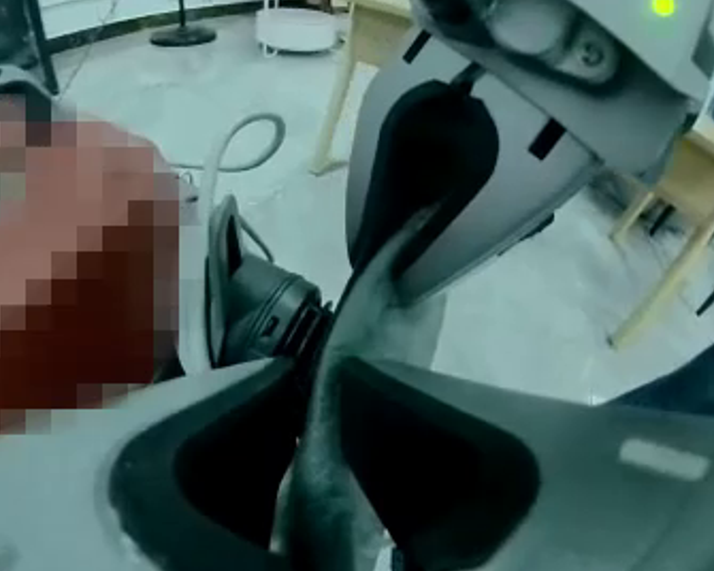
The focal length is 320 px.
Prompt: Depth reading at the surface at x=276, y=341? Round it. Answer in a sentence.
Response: Relative to the camera, the surface at x=276, y=341 sits at a depth of 12 cm.

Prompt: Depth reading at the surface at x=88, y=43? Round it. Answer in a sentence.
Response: Relative to the camera, the surface at x=88, y=43 sits at a depth of 119 cm.

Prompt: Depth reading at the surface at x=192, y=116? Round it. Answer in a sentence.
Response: Relative to the camera, the surface at x=192, y=116 sits at a depth of 90 cm.

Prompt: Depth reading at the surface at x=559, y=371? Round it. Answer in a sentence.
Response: Relative to the camera, the surface at x=559, y=371 sits at a depth of 64 cm.

